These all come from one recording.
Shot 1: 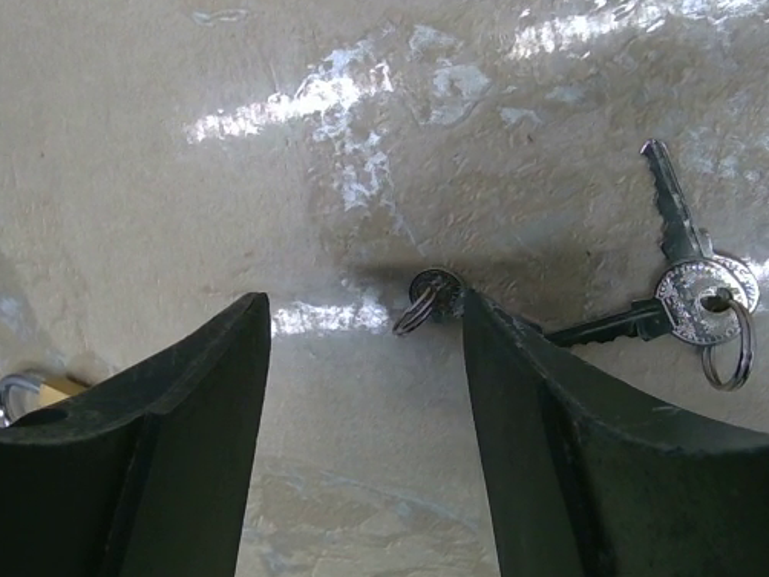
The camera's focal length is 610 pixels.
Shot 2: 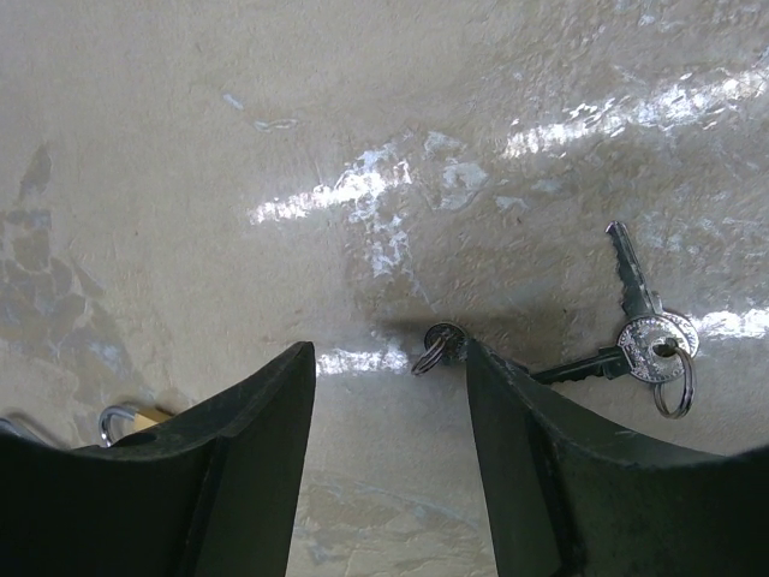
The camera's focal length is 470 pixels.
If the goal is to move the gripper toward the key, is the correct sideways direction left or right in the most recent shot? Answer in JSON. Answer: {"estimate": "right"}
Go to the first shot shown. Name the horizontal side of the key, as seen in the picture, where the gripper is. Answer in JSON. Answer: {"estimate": "left"}
